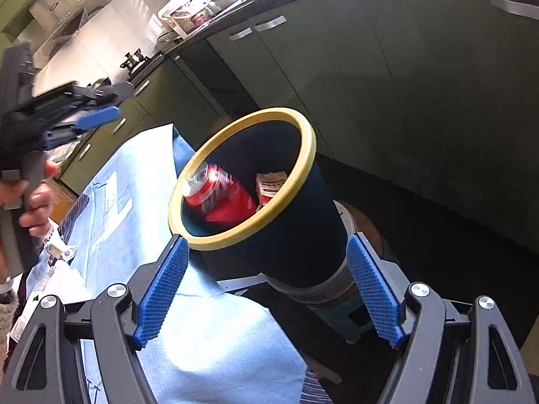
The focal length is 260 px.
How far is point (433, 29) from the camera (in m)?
0.29
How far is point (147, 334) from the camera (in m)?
0.07
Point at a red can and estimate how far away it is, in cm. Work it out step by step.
Location: (212, 191)
Opposite edges: (202, 216), (235, 180)
Size in pixels = sqrt((235 - 202)^2 + (216 - 180)^2) = 49 px
Real size ≈ 7.4 cm
Distance from the camera = focal length * real size / size in pixels = 260 * 7.4 / 49 = 39.3 cm
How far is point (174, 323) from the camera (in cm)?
17.2
